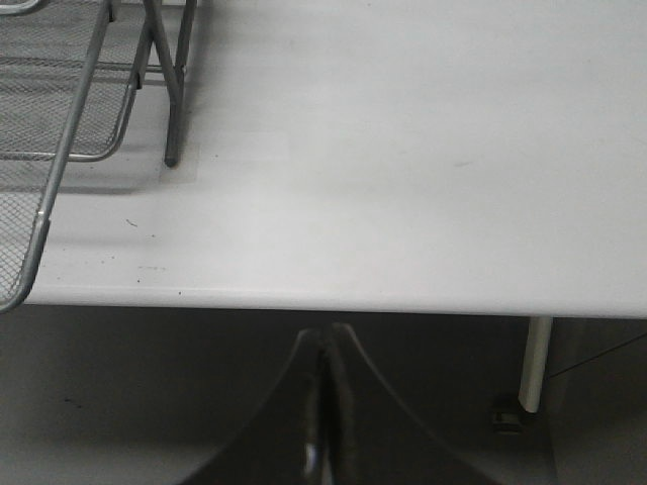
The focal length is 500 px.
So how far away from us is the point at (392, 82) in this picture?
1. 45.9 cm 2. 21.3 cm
1. 45.9 cm
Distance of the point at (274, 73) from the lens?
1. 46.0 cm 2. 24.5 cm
1. 46.0 cm
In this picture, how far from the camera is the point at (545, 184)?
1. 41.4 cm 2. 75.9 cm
1. 41.4 cm
